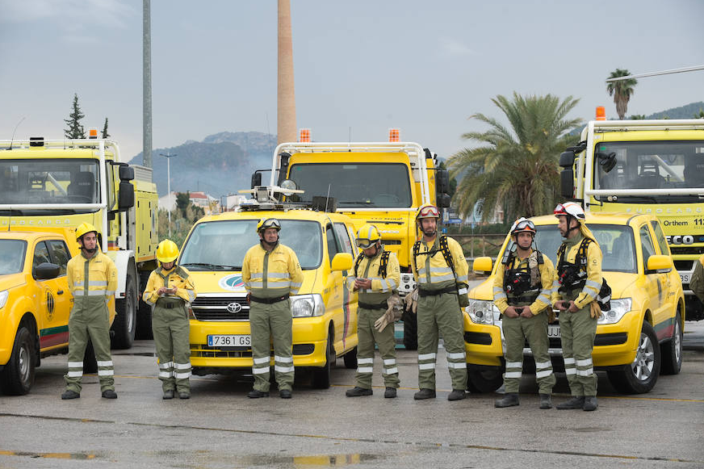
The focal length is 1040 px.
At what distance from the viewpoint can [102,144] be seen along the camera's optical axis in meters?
15.4

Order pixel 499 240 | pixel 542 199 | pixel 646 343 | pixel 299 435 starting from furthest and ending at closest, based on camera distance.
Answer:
pixel 499 240 > pixel 542 199 > pixel 646 343 > pixel 299 435

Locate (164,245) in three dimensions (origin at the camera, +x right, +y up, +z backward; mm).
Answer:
(-1939, -117, -10760)

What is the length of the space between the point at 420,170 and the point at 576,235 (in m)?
6.19

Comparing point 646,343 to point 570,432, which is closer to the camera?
point 570,432

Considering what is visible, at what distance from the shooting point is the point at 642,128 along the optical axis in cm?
1551

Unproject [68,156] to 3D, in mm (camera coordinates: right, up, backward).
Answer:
(-4207, 1161, -15438)

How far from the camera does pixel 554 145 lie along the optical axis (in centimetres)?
3611

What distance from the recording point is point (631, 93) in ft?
195

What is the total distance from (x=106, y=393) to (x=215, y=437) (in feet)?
8.85

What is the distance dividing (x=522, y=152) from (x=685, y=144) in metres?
21.4

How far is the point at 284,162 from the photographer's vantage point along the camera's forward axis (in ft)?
53.5

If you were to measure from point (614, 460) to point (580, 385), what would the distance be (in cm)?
245

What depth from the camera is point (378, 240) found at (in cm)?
1105

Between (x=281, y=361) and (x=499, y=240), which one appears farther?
(x=499, y=240)

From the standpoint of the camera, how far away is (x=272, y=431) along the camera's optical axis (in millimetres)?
8586

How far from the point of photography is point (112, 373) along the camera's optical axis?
423 inches

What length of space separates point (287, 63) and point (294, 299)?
3084cm

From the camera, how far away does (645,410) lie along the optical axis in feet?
31.0

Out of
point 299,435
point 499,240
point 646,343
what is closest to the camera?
point 299,435

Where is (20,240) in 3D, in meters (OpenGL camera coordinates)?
(-3.76, -0.06, -11.80)

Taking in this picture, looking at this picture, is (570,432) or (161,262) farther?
(161,262)

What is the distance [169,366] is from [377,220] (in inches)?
205
